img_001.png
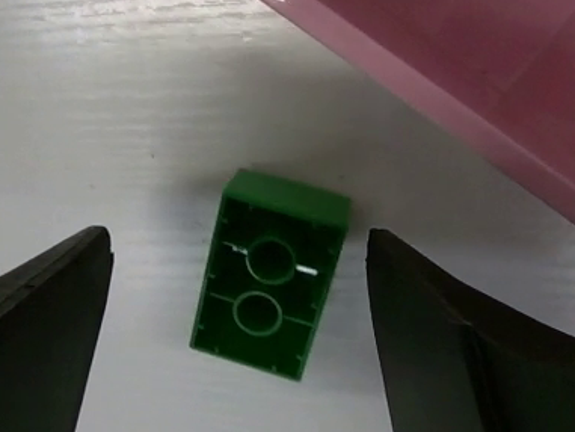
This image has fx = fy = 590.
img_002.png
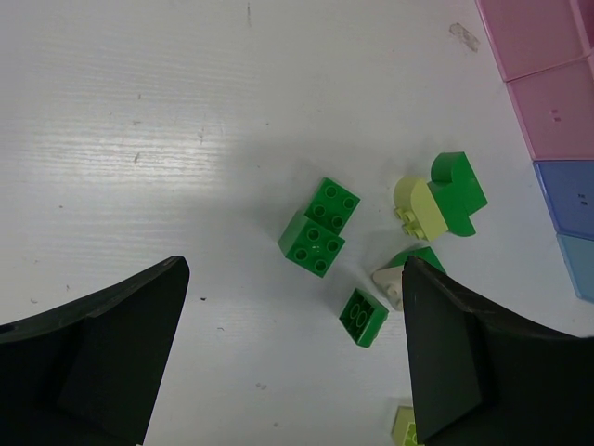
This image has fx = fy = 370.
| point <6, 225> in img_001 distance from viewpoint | 184 mm. |
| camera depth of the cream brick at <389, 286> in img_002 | 289 mm. |
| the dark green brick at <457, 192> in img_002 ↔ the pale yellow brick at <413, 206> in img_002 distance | 37 mm. |
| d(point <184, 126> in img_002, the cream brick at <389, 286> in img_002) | 199 mm. |
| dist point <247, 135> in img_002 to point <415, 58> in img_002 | 148 mm. |
